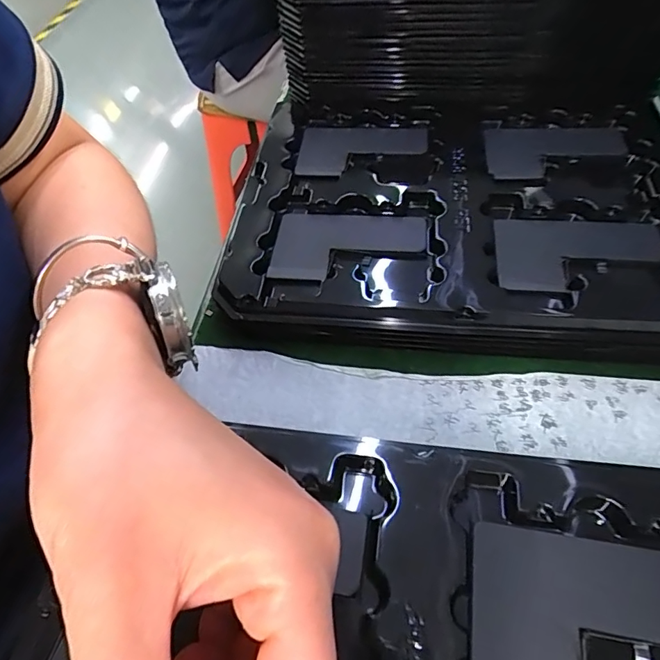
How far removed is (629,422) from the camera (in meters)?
0.251

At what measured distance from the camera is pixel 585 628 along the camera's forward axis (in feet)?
0.572

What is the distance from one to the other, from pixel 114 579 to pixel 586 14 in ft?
1.303

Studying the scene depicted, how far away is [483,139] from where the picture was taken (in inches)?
14.02

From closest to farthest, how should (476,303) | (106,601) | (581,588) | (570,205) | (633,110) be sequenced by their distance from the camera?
(106,601) → (581,588) → (476,303) → (570,205) → (633,110)

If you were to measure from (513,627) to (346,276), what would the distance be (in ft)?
0.602

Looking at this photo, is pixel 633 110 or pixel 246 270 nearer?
pixel 246 270

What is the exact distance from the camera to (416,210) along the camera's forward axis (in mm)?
314

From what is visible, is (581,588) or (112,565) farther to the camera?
(581,588)

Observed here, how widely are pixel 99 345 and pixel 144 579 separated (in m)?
0.074

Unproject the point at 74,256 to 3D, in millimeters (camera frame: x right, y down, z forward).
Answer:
(-116, -33, 217)

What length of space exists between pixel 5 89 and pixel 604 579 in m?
0.331

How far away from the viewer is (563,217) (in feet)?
0.996

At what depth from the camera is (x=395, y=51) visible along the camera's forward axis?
0.376m

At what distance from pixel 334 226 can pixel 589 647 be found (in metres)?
0.251

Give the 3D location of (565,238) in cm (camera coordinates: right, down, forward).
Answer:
(15.4, -6.0, 31.4)

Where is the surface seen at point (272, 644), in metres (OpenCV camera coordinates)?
(-0.013, 0.071, 0.109)

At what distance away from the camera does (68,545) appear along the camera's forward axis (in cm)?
10.9

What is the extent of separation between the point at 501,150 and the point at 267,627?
0.334 metres

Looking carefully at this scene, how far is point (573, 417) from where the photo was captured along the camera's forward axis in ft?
0.838

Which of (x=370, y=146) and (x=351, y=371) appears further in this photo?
(x=370, y=146)

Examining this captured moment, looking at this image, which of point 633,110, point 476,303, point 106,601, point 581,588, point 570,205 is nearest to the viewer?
point 106,601

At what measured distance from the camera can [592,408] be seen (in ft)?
0.843
